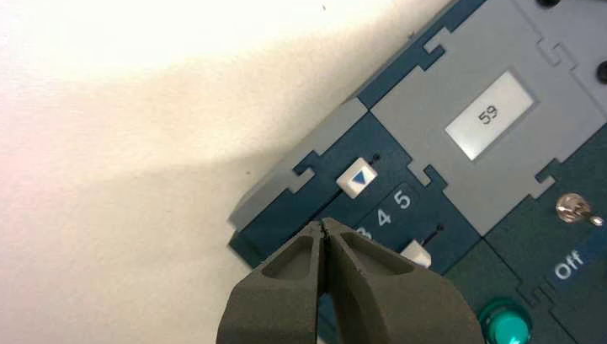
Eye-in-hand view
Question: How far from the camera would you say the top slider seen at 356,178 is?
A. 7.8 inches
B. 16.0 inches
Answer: A. 7.8 inches

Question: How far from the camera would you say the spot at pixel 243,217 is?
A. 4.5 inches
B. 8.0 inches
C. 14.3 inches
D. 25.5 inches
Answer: B. 8.0 inches

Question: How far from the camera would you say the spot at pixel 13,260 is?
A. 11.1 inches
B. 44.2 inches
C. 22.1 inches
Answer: A. 11.1 inches

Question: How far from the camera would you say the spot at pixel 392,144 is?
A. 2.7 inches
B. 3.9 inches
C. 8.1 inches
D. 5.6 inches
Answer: C. 8.1 inches

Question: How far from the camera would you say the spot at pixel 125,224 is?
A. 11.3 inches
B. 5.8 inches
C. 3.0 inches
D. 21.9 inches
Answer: A. 11.3 inches

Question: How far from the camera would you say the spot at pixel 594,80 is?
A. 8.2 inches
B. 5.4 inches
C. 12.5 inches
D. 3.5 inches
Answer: A. 8.2 inches

